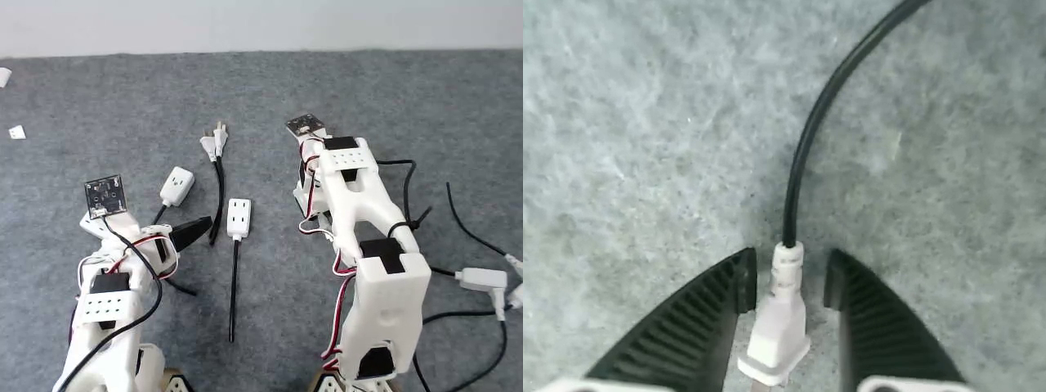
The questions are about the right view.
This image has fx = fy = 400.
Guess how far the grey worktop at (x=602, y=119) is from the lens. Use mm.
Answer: roughly 105 mm
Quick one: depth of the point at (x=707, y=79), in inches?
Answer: roughly 3.9 in
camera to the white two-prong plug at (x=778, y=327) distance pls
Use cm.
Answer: roughly 11.5 cm
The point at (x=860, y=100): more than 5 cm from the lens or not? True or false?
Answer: true
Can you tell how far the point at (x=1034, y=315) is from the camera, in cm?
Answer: roughly 13.2 cm
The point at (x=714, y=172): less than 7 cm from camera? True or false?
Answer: false
